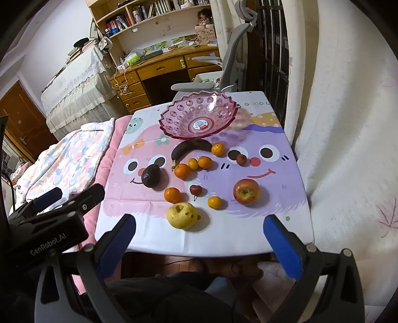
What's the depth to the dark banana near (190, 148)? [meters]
0.484 meters
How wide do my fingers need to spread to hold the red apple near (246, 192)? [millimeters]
64 millimeters
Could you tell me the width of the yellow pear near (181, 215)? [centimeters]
7.1 centimeters
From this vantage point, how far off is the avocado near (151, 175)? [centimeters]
41.9 centimeters
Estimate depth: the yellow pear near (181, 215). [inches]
13.0 inches
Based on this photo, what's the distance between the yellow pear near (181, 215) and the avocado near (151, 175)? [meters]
0.158 meters
